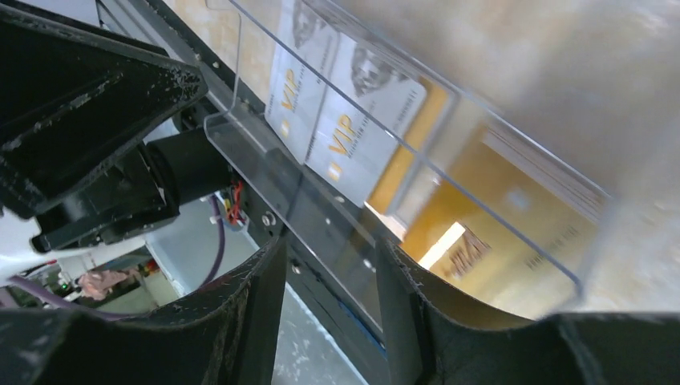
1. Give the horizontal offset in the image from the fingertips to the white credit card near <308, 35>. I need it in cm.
1.3 cm left
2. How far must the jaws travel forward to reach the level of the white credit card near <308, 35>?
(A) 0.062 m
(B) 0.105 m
B
